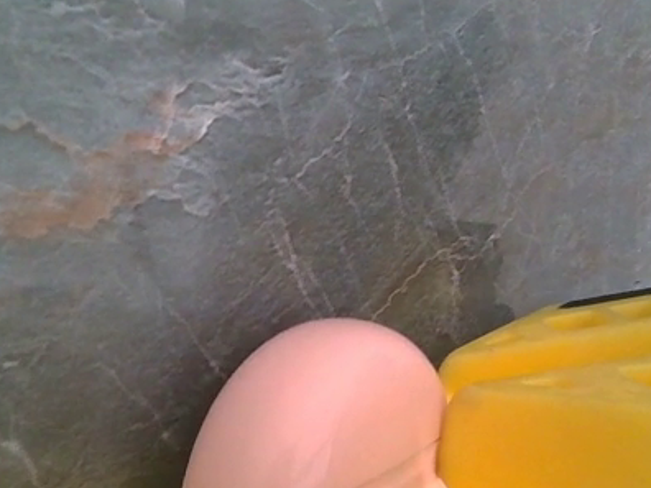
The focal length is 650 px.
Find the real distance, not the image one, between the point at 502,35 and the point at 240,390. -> about 8.2 centimeters
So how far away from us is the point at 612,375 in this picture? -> about 9.2 centimeters
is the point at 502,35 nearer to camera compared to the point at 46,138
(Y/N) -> N
